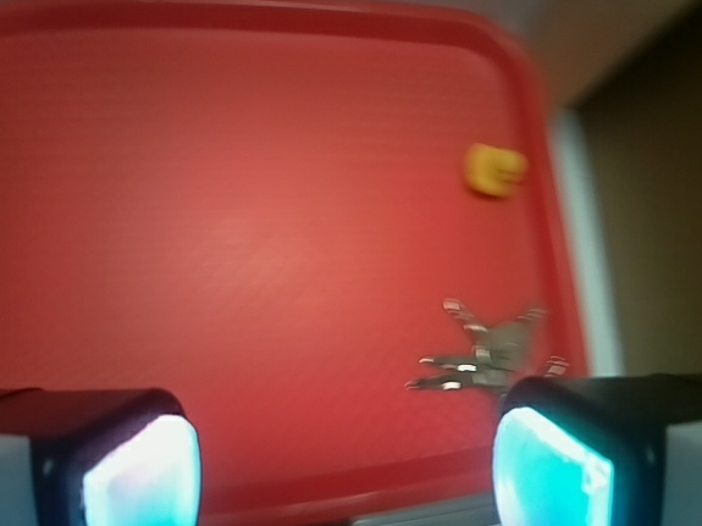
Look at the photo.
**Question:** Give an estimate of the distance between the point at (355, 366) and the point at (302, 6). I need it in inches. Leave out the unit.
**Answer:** 9.6

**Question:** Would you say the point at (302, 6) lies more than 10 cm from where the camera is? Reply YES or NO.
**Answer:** YES

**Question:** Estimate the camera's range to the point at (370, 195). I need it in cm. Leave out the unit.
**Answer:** 26.4

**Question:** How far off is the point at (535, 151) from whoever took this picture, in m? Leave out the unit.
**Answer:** 0.288

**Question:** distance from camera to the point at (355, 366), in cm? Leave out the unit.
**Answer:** 23.5

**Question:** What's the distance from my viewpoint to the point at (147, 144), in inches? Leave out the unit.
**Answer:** 9.6

